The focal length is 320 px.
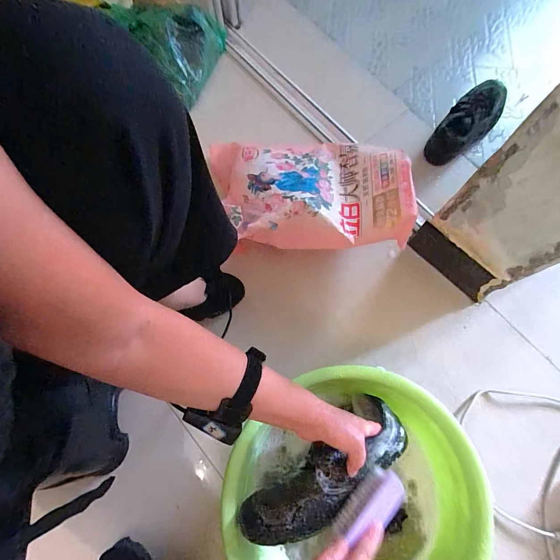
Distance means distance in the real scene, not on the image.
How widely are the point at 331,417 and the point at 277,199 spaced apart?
365 mm

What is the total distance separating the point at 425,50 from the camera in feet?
2.622

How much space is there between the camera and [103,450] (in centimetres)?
51.4

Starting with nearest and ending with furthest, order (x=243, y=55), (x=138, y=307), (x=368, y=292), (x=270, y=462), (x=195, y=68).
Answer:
(x=138, y=307) < (x=270, y=462) < (x=368, y=292) < (x=195, y=68) < (x=243, y=55)

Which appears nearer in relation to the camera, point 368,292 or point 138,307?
point 138,307

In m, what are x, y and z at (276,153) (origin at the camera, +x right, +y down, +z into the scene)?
(-0.006, -0.257, 0.668)

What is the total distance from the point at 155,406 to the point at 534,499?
26.82 inches

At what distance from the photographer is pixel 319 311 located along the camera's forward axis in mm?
696

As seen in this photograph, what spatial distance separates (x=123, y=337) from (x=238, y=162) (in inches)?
19.54

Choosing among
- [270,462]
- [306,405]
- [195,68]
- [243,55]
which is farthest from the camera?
[243,55]

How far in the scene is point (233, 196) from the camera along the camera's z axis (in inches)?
25.31

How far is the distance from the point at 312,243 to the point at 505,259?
1.039 ft

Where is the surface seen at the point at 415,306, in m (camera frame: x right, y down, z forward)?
(0.281, 0.055, 0.645)

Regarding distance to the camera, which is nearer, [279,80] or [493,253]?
[493,253]

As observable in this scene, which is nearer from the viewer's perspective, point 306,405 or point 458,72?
point 306,405

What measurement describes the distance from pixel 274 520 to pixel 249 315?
0.404 metres

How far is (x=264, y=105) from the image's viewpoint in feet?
2.541

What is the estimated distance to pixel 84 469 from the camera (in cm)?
48.5

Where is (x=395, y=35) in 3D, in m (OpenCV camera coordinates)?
(0.298, -0.625, 0.848)

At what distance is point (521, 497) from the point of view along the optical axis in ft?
1.688

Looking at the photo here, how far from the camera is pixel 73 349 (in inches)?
9.83

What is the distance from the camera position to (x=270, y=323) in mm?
711

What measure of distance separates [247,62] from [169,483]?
935 millimetres
